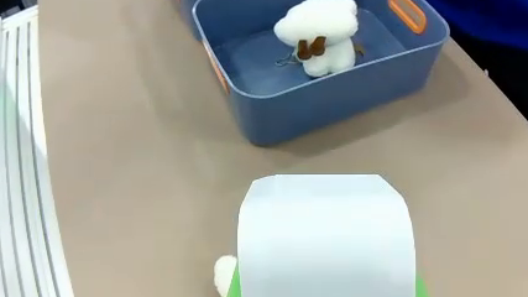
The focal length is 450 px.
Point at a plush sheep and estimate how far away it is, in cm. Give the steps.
Position in the image: (320, 24)
Endpoints: (277, 37), (351, 37)
Span in the image = 351 − 277 = 74 px
True span ≈ 8.8 cm
Depth = focal length × true span / span in the image = 450 × 8.8 / 74 = 53.5 cm
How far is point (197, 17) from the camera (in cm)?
49.8
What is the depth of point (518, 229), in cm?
47.3
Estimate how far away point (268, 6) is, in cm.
58.3
